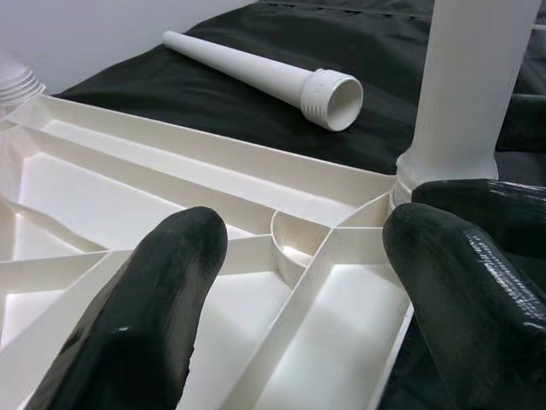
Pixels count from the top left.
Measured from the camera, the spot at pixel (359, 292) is 17.2 cm away.
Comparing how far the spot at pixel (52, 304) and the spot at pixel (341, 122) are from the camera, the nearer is the spot at pixel (52, 304).
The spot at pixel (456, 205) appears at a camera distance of 14.2 cm.
